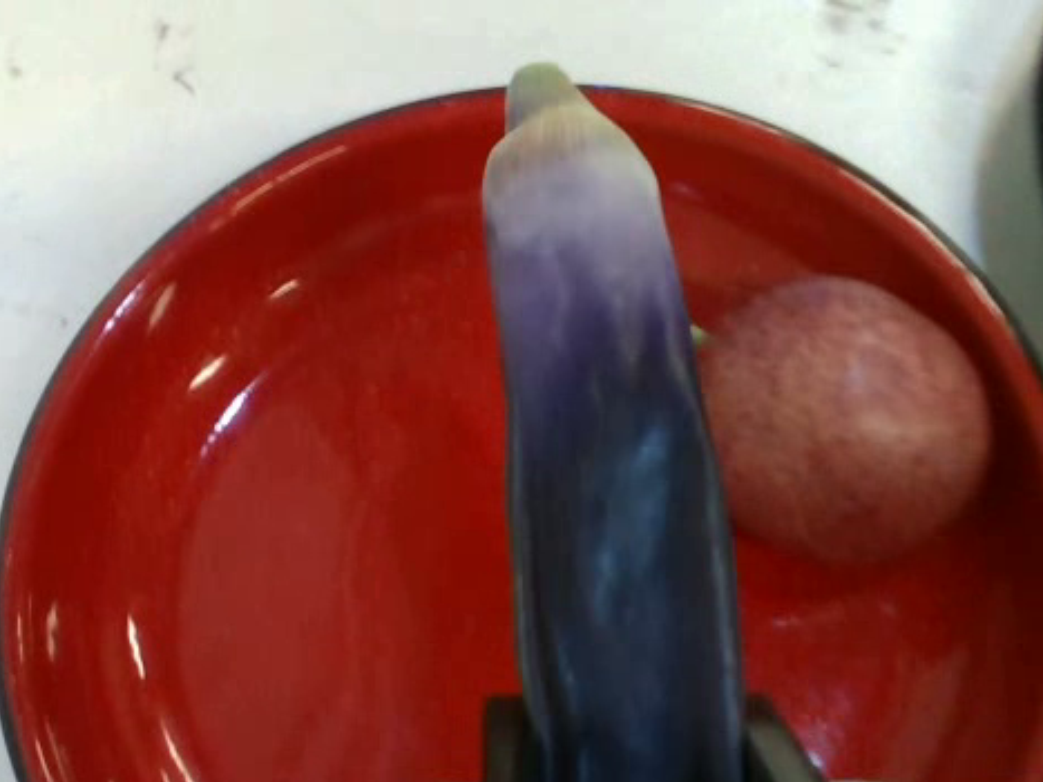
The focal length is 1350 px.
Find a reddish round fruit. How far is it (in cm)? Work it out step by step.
Location: (838, 412)
Opposite edges: (812, 277), (887, 556)
Size in the image = √((887 − 812)² + (556 − 277)²) = 289 px
True size ≈ 6.3 cm
Distance from the camera = focal length × true size ÷ size in the image = 1350 × 6.3 ÷ 289 = 29.4 cm
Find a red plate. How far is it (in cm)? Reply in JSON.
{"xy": [249, 606], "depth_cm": 34.5}
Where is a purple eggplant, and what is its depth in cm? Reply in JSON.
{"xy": [615, 539], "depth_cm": 15.5}
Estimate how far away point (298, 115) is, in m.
0.393
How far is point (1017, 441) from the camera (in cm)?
30.3
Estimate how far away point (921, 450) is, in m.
0.284
